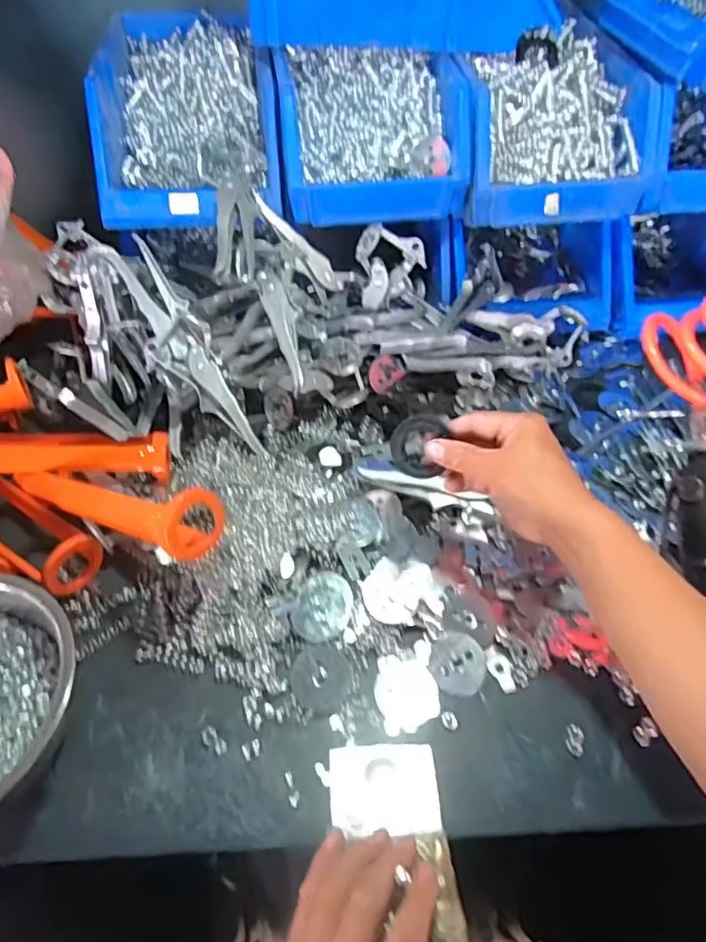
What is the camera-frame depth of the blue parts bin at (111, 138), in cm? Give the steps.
Edges: (182, 12), (182, 229)
True size parallel to the image plane ≈ 26.5 cm
Size in the image = 229 - 12 = 217 px
Focal length ≈ 590 px
Distance = focal length · true size / size in the image = 590 · 26.5 / 217 = 72.1 cm
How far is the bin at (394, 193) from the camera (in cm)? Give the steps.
Edges: (281, 138), (471, 138)
True size parallel to the image plane ≈ 21.9 cm
Size in the image = 471 - 281 = 190 px
Distance = focal length · true size / size in the image = 590 · 21.9 / 190 = 68.0 cm
